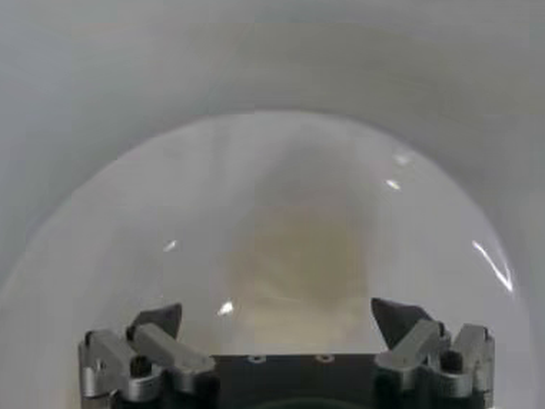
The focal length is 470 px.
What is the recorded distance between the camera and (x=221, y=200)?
0.855 ft

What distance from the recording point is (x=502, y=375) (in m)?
0.295

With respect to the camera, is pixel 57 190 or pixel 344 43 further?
pixel 344 43

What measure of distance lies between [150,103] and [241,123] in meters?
0.054

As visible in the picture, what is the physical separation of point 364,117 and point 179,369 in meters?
0.194

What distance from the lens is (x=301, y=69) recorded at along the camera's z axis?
280 mm

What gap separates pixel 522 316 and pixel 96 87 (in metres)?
0.285

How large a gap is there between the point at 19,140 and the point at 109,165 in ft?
0.179

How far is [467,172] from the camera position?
0.303 m

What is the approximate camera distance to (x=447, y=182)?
0.891ft

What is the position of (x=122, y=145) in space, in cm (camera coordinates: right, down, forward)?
(-8.4, -3.3, 25.9)

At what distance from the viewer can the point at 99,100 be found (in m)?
0.257

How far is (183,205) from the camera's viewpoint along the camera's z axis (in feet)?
0.837

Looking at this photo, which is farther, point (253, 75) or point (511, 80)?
point (511, 80)

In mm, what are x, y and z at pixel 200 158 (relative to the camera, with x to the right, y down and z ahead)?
(-38, -25, 248)

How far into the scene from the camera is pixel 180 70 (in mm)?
266

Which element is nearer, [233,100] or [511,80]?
[233,100]

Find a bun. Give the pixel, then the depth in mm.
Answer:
(298, 266), 276 mm
